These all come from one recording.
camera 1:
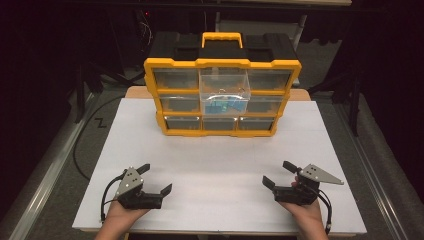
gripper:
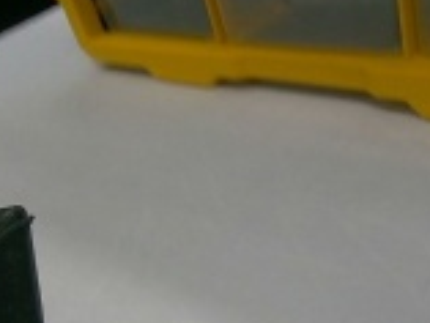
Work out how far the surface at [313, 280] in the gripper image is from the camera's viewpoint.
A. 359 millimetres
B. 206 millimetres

B

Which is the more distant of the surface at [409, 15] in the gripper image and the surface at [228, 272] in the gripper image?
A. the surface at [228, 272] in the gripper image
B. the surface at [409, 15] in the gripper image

B

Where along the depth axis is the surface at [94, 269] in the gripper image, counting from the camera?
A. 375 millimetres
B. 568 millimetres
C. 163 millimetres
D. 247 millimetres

D

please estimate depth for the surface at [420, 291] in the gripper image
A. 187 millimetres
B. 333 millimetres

A

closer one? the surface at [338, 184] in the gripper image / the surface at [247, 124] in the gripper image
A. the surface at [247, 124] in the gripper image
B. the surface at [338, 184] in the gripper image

B

